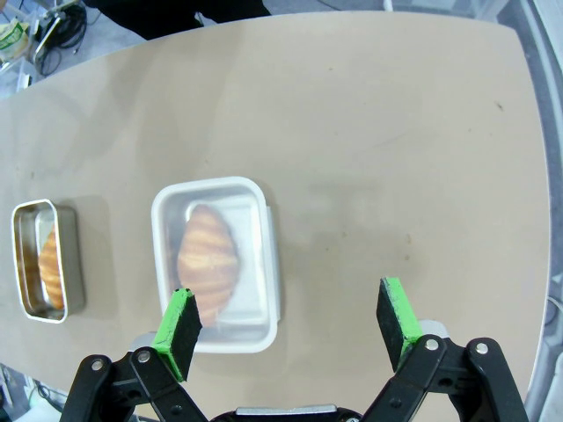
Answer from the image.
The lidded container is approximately 6in in width.
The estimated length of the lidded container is 8in.
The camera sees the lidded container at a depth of 14in.
